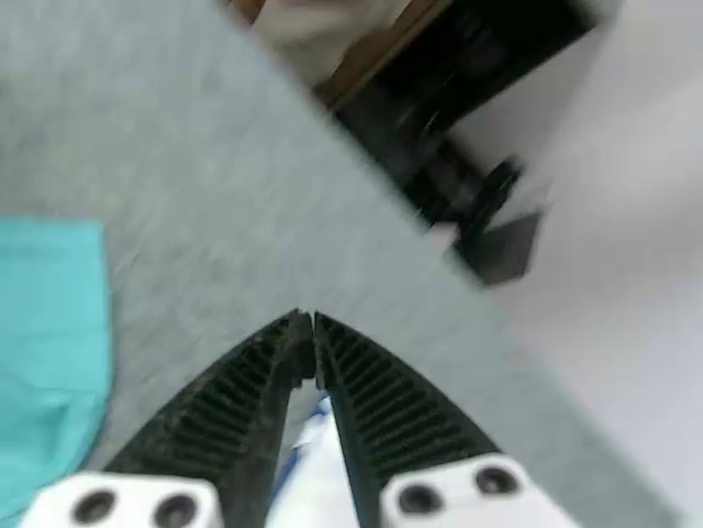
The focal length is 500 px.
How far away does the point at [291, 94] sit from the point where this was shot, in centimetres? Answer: approx. 42.3 centimetres
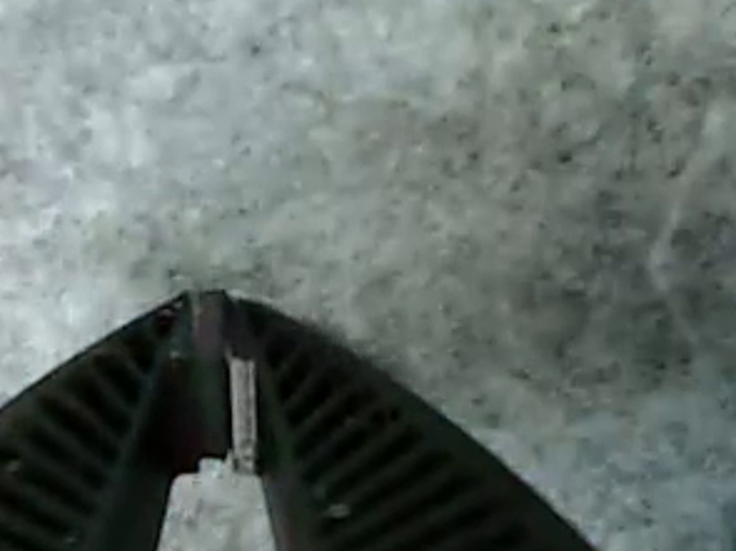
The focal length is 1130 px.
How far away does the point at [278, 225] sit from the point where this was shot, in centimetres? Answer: approx. 12.0 centimetres
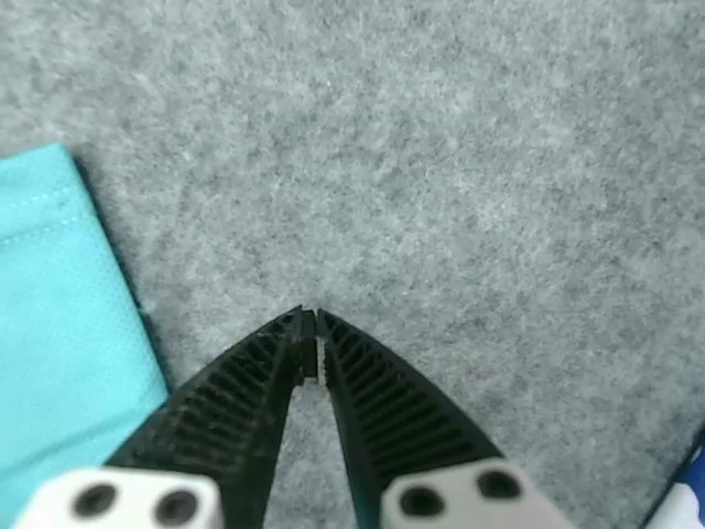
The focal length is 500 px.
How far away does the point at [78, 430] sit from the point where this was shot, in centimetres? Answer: approx. 12.4 centimetres
